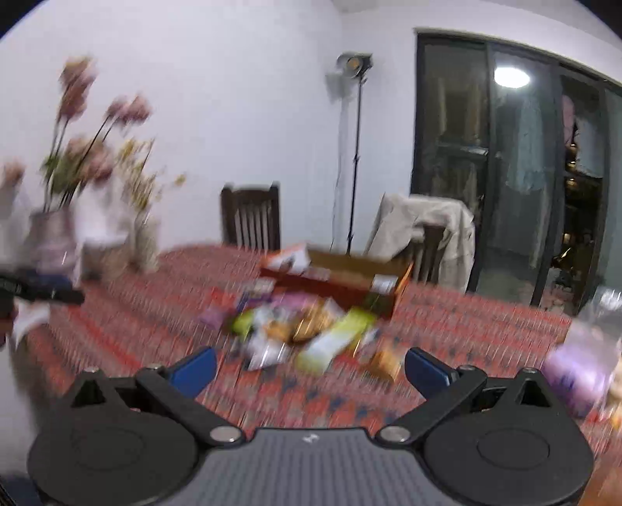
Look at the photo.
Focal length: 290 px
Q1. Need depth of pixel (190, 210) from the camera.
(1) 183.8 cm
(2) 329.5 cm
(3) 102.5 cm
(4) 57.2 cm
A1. 3

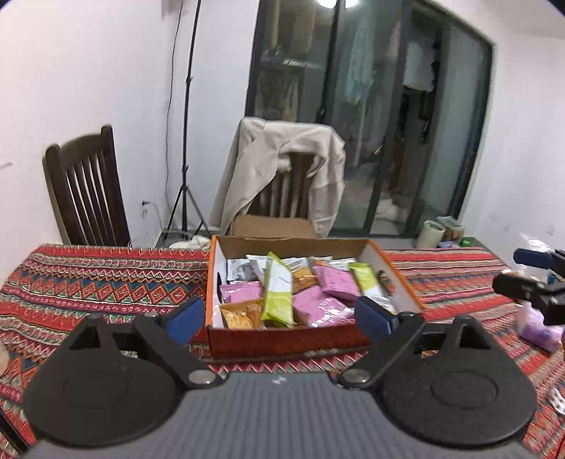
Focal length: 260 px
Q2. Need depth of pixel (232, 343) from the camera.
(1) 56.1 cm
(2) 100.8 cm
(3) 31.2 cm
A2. 3

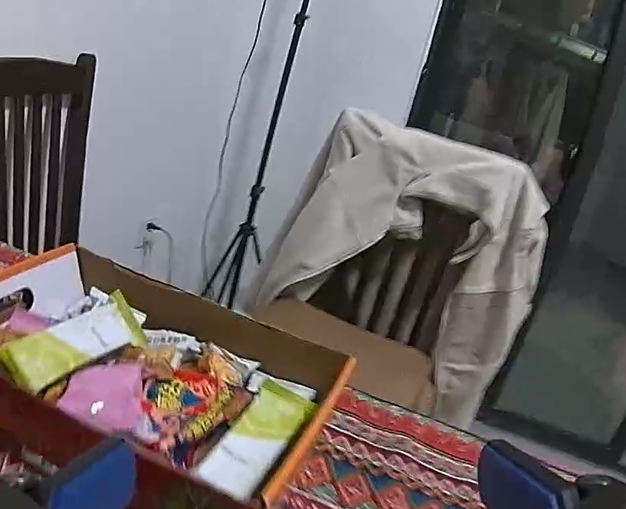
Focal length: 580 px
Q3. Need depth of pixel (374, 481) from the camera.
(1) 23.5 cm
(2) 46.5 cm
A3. 2

